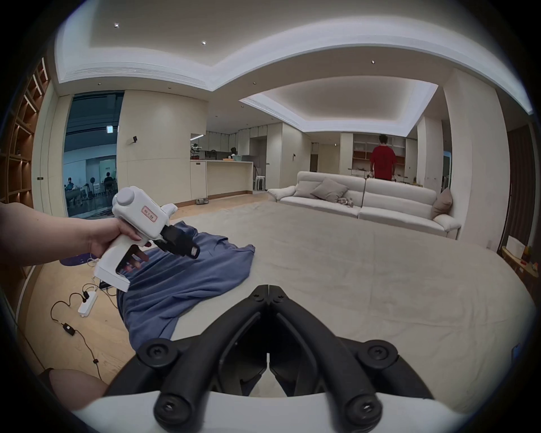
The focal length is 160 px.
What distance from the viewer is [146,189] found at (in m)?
2.275

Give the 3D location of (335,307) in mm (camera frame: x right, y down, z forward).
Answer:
(134, 188, 279)

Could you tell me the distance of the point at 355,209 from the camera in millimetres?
1855

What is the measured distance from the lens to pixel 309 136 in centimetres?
614.0

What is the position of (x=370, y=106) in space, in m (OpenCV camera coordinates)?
(2.480, -2.737, 2.851)

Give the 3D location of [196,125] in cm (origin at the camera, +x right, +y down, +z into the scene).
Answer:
(-153.8, -190.7, 275.2)

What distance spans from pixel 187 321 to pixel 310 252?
1.331 ft

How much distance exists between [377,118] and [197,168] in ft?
16.527

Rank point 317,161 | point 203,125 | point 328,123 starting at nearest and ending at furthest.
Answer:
point 203,125 → point 328,123 → point 317,161

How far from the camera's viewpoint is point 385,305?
0.261m

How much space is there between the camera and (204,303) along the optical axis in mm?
286

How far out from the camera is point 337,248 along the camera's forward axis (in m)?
0.538

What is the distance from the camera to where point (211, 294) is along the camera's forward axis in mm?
305

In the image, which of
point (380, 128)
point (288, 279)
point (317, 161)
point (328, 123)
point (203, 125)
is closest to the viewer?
point (288, 279)

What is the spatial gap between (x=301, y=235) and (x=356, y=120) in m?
5.230

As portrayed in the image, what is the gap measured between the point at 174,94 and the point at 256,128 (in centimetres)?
332.0

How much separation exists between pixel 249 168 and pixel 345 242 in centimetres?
423.9

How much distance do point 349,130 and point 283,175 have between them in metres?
2.796

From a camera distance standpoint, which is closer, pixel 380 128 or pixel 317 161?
pixel 380 128

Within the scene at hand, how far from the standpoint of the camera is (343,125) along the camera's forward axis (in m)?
4.524

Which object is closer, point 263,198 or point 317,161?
point 263,198

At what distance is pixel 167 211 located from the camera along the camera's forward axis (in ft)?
1.024

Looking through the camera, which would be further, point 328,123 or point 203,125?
point 328,123
